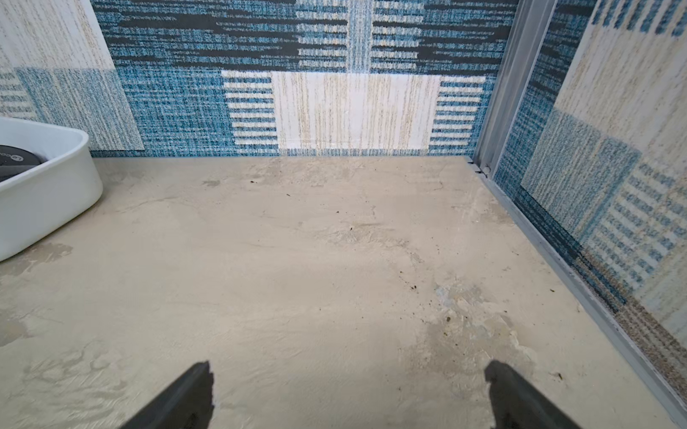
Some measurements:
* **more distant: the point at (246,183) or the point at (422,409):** The point at (246,183).
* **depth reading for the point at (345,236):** 31.5 centimetres.
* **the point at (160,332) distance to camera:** 22.4 centimetres.
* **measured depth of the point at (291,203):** 36.3 centimetres.
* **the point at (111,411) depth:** 18.2 centimetres.
